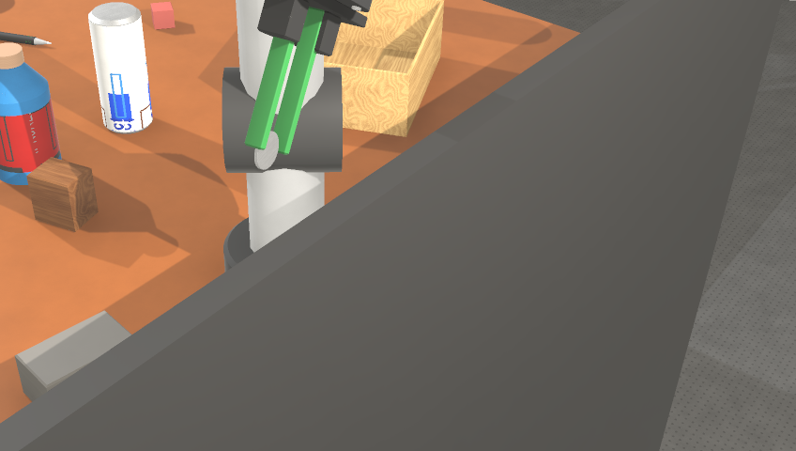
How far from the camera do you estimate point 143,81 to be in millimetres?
1109

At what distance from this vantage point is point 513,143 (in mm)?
759

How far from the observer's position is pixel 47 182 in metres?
0.962

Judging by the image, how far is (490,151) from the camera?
0.732m

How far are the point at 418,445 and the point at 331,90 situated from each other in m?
0.292

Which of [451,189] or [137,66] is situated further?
[137,66]

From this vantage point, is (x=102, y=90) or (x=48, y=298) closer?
(x=48, y=298)

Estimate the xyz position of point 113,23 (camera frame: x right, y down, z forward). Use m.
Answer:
(-0.290, -0.205, 1.055)

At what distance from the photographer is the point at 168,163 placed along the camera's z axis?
109.0 cm

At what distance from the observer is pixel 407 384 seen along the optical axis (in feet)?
2.529

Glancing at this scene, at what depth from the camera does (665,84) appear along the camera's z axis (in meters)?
0.985

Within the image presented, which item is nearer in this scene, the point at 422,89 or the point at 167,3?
the point at 422,89

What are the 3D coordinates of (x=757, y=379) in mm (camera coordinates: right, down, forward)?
(728, 310, 2099)

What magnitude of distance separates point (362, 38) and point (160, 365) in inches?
33.92

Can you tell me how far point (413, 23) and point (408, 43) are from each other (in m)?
0.028

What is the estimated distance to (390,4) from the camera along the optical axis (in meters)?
1.284

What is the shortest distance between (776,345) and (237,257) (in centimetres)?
160.0
